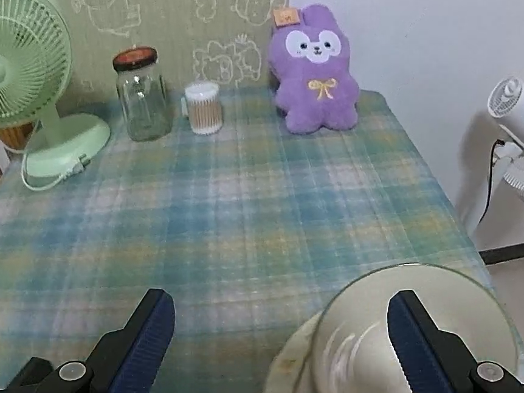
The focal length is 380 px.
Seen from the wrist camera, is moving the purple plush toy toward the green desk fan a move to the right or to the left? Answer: left
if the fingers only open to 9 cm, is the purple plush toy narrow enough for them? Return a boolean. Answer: false
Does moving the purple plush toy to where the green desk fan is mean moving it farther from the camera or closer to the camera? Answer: closer
